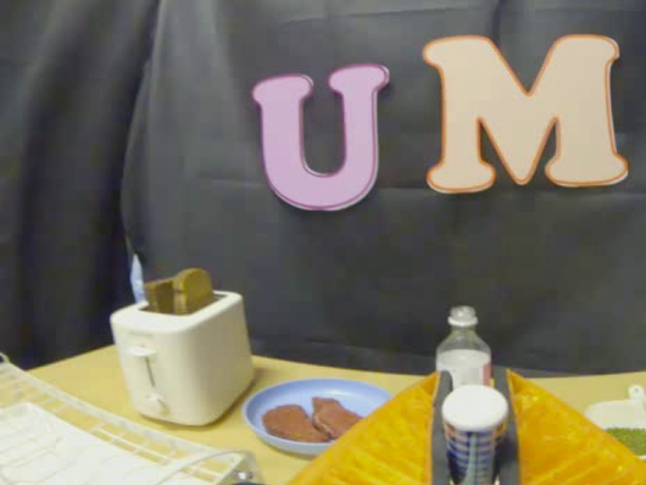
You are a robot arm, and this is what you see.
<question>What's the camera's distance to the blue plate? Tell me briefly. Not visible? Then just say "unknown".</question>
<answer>About 65.0 cm from the camera.</answer>
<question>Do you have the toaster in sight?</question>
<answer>Yes</answer>
